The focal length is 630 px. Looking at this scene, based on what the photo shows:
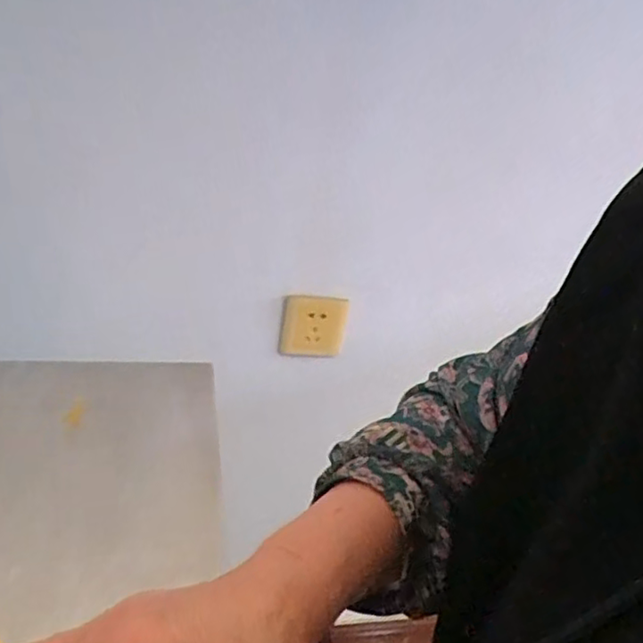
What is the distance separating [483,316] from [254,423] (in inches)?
15.81

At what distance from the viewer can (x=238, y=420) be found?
927 mm

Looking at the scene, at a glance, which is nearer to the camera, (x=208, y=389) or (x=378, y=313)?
(x=208, y=389)

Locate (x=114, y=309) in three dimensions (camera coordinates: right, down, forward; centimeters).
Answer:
(-26.3, -1.5, 80.3)

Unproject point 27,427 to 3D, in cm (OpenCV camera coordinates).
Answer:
(-21.1, 7.6, 45.1)

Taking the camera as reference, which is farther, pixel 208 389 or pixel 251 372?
pixel 251 372

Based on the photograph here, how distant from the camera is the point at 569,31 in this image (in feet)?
2.530

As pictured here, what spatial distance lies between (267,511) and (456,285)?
45.8 centimetres

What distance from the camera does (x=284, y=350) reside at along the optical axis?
2.855 feet

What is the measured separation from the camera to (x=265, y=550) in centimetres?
30.1

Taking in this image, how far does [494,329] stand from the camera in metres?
1.038

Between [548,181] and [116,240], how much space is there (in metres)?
0.615

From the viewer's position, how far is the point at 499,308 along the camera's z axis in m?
1.026

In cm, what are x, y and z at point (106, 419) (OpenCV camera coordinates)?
(-16.3, 7.4, 47.7)

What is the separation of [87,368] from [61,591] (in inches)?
9.18

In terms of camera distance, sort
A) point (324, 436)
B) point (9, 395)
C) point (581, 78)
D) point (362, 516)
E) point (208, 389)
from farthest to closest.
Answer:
point (324, 436)
point (581, 78)
point (208, 389)
point (9, 395)
point (362, 516)

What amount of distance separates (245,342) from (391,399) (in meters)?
0.284

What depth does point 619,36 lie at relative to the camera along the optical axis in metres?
0.824

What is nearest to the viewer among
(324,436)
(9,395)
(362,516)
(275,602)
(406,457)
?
(275,602)

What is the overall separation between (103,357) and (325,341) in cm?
31.6

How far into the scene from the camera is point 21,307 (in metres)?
0.791

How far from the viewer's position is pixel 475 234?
3.026ft

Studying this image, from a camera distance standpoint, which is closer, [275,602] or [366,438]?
[275,602]
